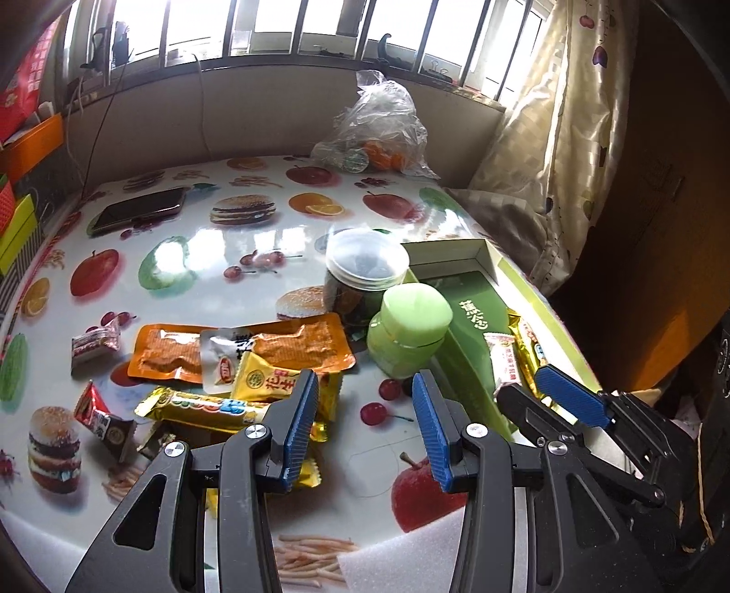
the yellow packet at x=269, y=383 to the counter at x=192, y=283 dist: 5.9 in
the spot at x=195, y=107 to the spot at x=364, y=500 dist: 25.9 in
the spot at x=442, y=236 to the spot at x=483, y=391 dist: 10.1 in
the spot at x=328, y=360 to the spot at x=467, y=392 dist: 4.6 in
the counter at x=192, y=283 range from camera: 9.7 in
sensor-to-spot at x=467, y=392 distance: 8.2 in
